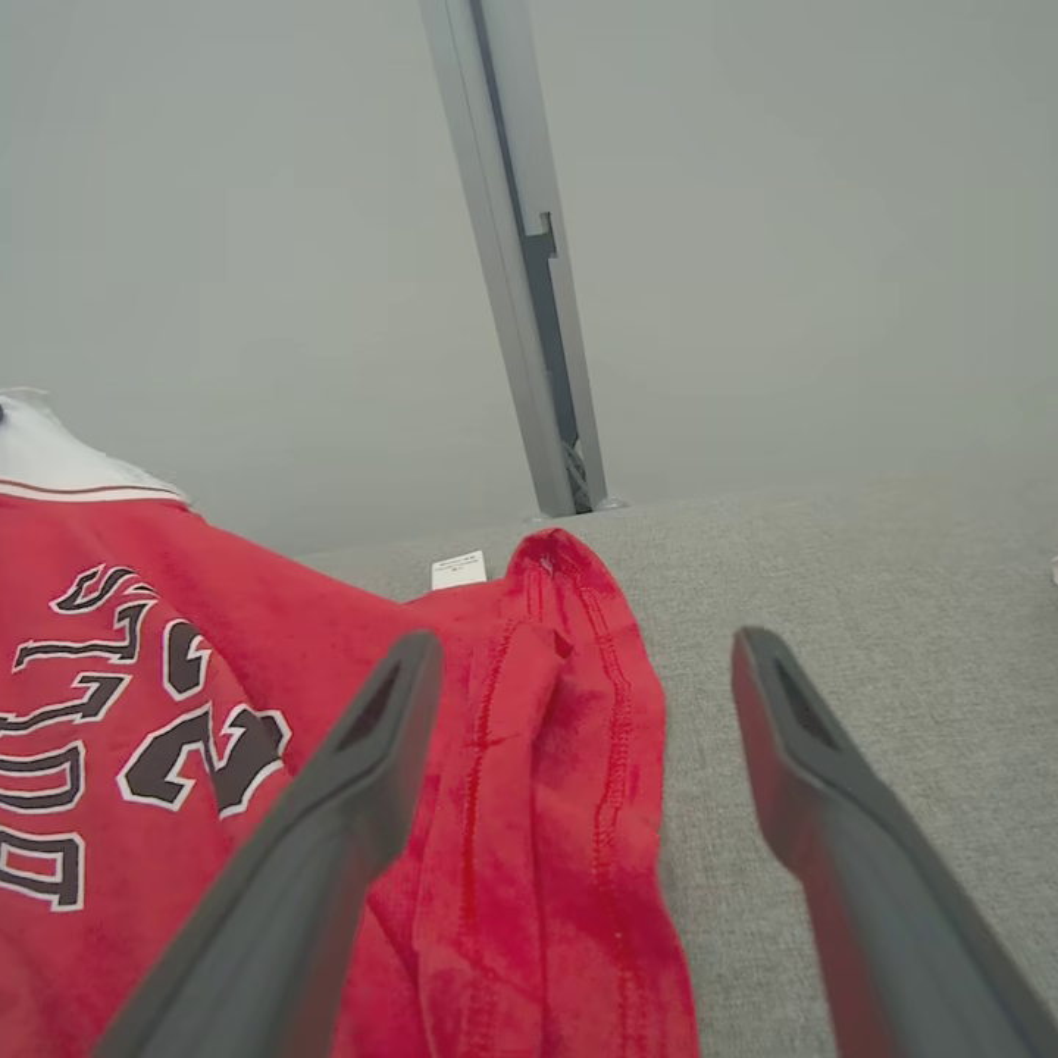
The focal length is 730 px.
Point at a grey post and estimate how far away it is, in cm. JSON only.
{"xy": [517, 249], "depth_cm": 60.2}
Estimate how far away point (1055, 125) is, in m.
0.539
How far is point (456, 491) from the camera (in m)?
0.701
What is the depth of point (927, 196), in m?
0.569
